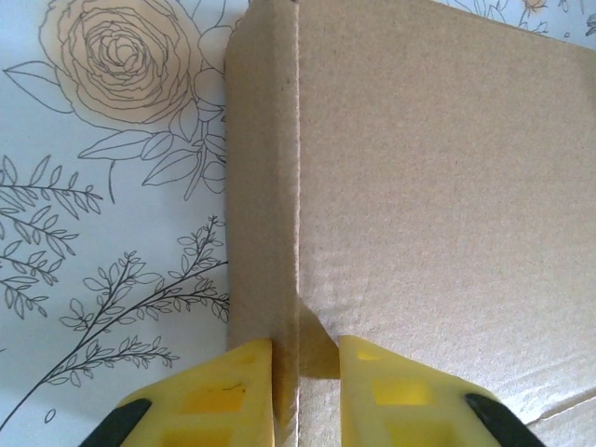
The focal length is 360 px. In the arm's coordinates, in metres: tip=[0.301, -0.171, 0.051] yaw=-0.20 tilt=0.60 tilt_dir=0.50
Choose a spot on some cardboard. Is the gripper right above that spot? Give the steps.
Cardboard: at (413, 137)
Going straight down, the gripper lands at: (307, 356)
Offset right in the image ≈ 0.054 m
Offset up in the image ≈ 0.061 m
Image right, in the arm's axes = (cos(yaw), sin(yaw)) = (cos(-0.20), sin(-0.20)) = (0.980, -0.199)
Image up, in the arm's axes = (-sin(yaw), cos(yaw)) = (0.199, 0.980)
Move = offset right × image right + offset up × image up = 0.054 × (0.980, -0.199) + 0.061 × (0.199, 0.980) = (0.065, 0.049) m
Goal = tip + move = (0.301, -0.171) + (0.065, 0.049) = (0.366, -0.122) m
Distance to move = √(0.065² + 0.049²) = 0.081 m
Lined up (within 0.02 m)? 0.081 ≥ 0.02, so no
